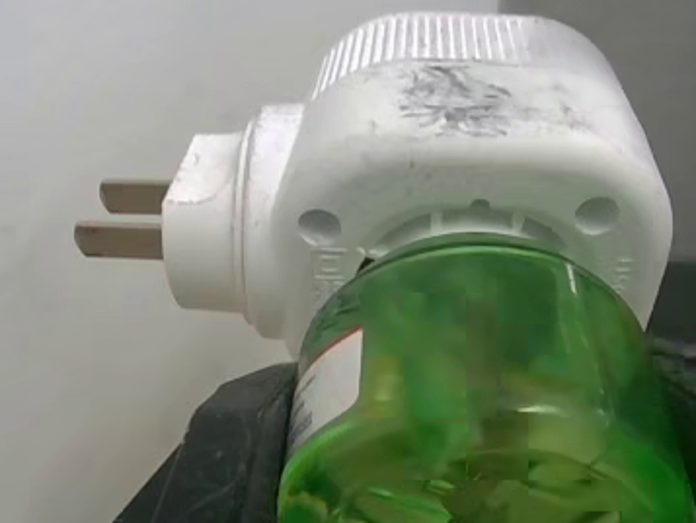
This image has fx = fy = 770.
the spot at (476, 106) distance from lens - 8.7cm
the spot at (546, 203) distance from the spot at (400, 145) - 1.8cm
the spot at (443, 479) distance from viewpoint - 6.9cm
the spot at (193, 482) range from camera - 6.9cm
